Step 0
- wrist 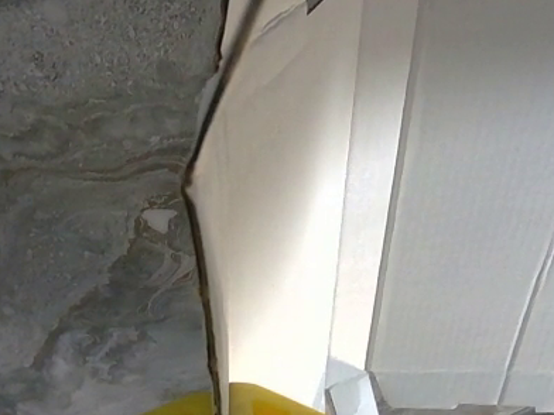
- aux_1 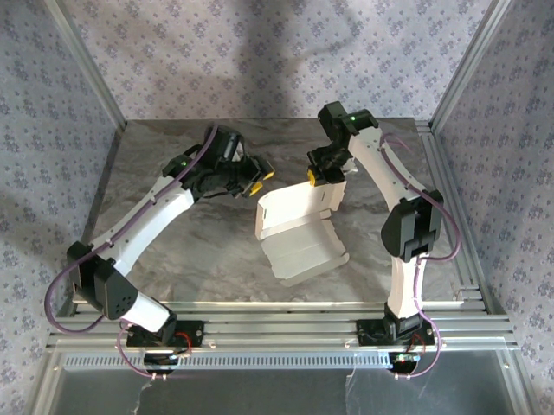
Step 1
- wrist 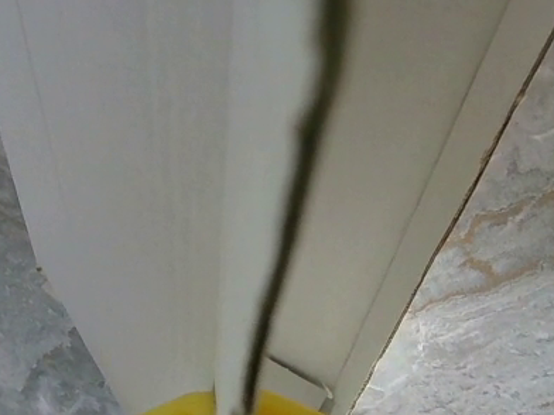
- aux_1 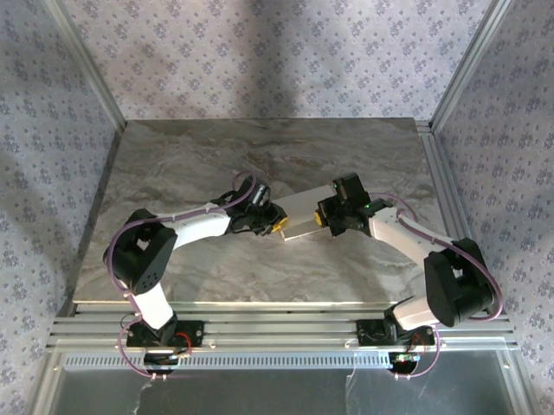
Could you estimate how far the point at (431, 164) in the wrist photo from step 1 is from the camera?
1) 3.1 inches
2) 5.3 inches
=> 2
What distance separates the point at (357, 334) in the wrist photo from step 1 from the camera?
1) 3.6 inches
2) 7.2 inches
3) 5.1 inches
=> 2
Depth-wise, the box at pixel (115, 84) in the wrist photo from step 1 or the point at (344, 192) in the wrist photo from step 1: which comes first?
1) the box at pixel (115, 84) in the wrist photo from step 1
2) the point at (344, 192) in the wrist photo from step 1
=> 2
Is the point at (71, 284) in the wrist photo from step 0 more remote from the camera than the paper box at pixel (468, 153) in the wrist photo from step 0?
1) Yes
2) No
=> 1
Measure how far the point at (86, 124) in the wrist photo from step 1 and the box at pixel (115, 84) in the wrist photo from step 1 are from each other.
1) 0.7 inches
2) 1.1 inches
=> 2
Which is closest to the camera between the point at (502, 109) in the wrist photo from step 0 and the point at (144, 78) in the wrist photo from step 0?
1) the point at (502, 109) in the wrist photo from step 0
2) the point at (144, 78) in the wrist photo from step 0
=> 1
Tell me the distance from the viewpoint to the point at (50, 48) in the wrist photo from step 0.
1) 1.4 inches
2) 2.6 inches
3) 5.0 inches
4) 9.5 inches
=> 4
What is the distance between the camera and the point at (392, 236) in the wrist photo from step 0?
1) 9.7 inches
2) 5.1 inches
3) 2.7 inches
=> 1
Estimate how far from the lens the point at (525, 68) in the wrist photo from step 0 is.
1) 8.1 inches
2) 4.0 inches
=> 1
